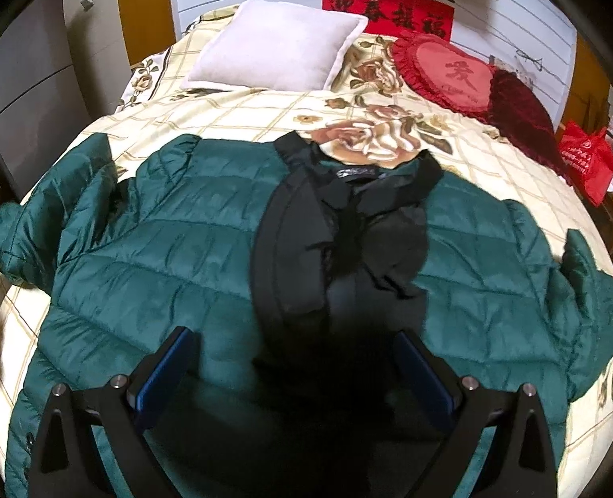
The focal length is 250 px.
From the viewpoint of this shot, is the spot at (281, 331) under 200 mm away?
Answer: yes
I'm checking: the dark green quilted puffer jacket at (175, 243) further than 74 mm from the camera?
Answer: yes
